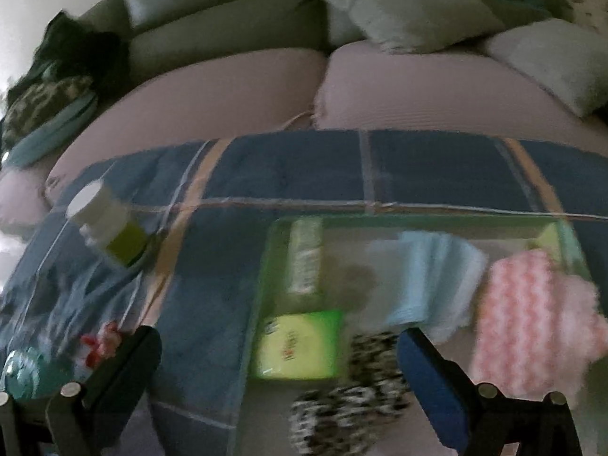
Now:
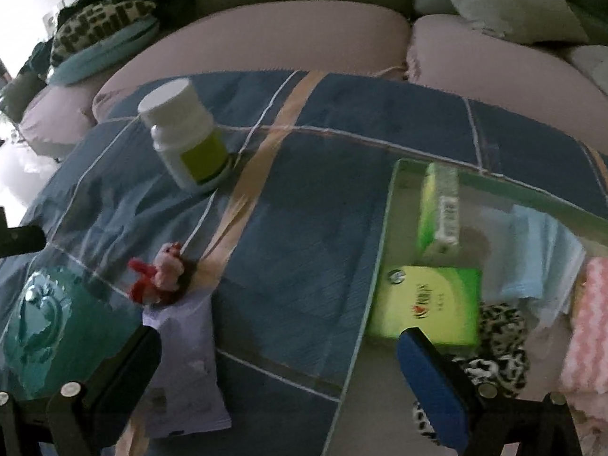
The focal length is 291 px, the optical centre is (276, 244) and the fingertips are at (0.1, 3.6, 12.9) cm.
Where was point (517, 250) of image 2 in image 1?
[402, 277]
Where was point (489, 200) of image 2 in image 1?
[375, 234]
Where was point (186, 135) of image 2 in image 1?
[106, 230]
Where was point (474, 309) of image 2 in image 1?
[335, 346]
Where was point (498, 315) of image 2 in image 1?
[372, 345]
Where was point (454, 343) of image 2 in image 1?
[317, 377]
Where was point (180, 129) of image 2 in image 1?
[100, 226]
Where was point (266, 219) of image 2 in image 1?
[179, 290]
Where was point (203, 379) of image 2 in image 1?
[143, 424]
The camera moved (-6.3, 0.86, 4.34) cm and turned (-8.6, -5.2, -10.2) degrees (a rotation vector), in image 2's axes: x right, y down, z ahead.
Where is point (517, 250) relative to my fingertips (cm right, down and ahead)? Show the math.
In image 1: (402, 277)
Lens distortion: too large to triangulate
Depth ≈ 15.6 cm
Right of the camera ≈ 17.3 cm
Down from the camera ≈ 0.4 cm
From the fingertips = (right, down, depth) − fingertips = (17.3, 0.4, 15.6) − (0.1, 3.6, 12.9) = (17.2, -3.2, 2.7) cm
Between the fingers? no
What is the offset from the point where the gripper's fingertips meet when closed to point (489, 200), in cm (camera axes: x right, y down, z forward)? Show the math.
In image 1: (375, 234)
Lens distortion: too large to triangulate
Depth ≈ 19.0 cm
Right of the camera ≈ 17.4 cm
Down from the camera ≈ -3.6 cm
From the fingertips = (right, down, depth) − fingertips = (17.4, -3.6, 19.0) − (0.1, 3.6, 12.9) = (17.3, -7.2, 6.1) cm
Between the fingers? no
